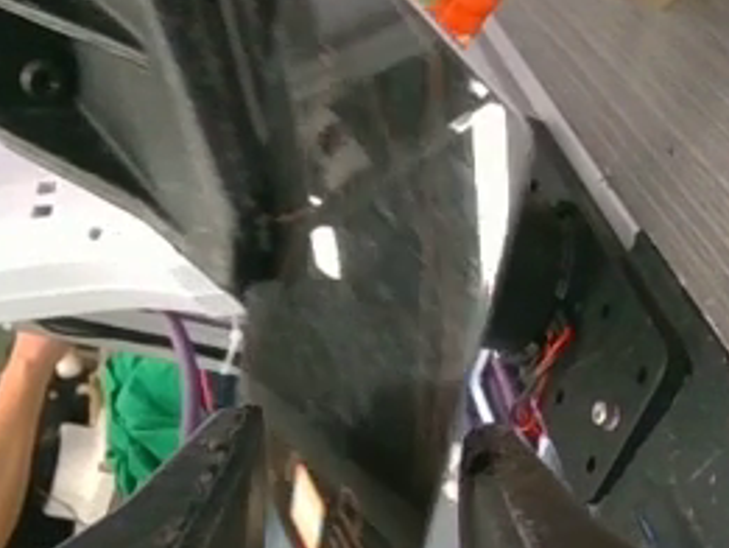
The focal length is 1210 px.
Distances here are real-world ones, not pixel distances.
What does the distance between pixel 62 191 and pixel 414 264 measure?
0.35 m

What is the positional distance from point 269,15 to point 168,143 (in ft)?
0.08

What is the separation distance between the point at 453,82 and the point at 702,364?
28.9cm

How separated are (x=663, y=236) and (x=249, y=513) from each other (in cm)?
33.3

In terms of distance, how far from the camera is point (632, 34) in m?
0.49

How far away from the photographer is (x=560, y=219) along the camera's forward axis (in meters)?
0.50

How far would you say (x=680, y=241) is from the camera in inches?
16.70

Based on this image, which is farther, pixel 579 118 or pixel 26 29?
pixel 579 118

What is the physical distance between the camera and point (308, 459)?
14.8 centimetres

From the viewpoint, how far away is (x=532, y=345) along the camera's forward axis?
0.48 m

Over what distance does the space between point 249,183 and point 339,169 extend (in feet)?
0.05

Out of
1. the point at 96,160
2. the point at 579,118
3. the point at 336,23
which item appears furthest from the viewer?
the point at 579,118

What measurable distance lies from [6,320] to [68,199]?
0.06m

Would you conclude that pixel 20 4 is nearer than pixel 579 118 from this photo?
Yes

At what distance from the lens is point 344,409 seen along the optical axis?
0.460 ft

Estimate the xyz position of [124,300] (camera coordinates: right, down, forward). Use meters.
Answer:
(-0.092, 0.010, 0.464)

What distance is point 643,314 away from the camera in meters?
0.42

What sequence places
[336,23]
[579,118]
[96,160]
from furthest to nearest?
[579,118], [96,160], [336,23]

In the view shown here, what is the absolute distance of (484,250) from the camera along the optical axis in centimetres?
11.8

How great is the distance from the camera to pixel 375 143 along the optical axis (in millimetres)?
136

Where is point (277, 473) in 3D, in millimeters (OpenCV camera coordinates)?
(-11, 26, 156)

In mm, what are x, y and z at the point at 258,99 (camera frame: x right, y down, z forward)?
(-14, -22, 157)
